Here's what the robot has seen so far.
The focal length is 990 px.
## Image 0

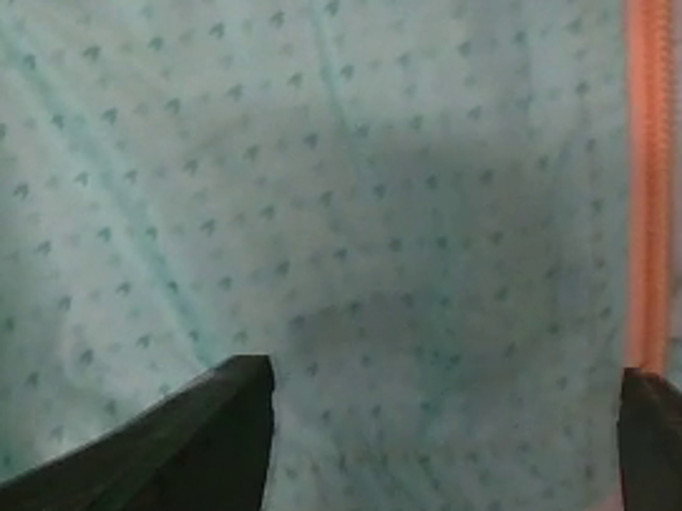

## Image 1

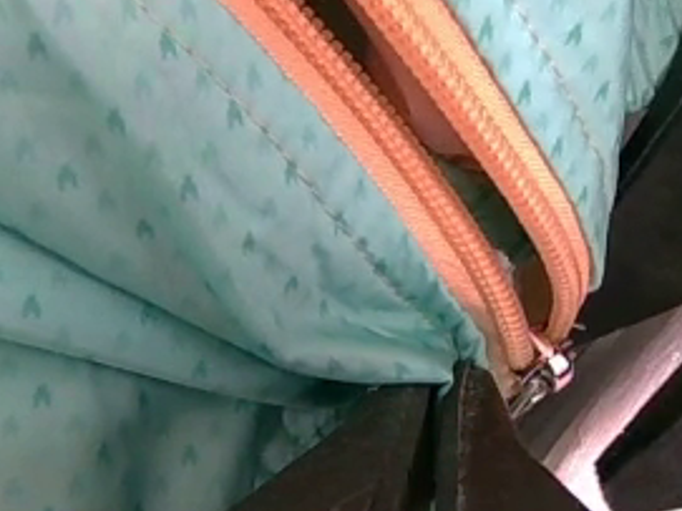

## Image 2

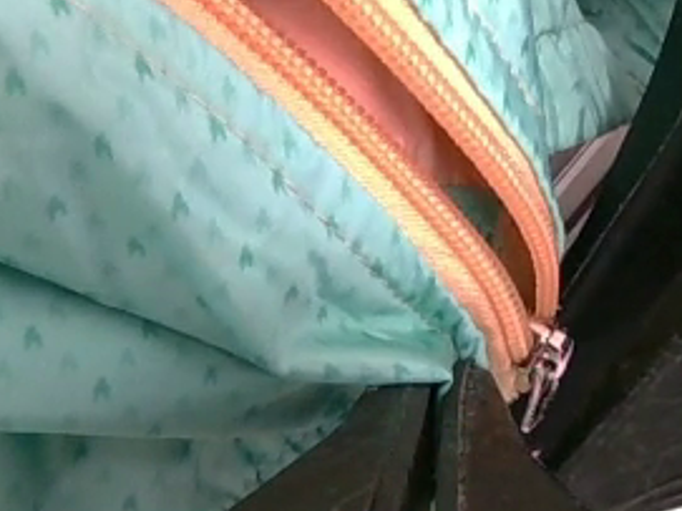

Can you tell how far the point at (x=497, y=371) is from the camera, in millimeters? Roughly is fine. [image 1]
142 millimetres.
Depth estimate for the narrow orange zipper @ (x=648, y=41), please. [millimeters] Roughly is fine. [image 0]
147 millimetres.
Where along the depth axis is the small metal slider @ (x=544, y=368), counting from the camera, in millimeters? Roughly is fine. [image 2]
151 millimetres.
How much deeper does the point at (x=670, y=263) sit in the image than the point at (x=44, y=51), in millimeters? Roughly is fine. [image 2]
55 millimetres.
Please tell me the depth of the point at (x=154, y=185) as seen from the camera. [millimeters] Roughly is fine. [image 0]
159 millimetres.
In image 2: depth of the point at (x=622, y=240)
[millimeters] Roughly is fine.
159 millimetres.
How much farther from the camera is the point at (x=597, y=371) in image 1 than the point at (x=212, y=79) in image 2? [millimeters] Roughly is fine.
79 millimetres.
